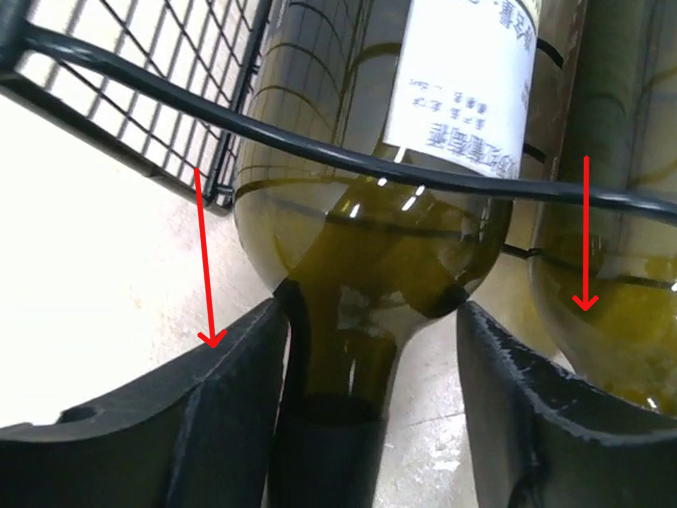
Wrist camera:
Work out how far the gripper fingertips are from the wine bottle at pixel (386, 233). ~47 mm
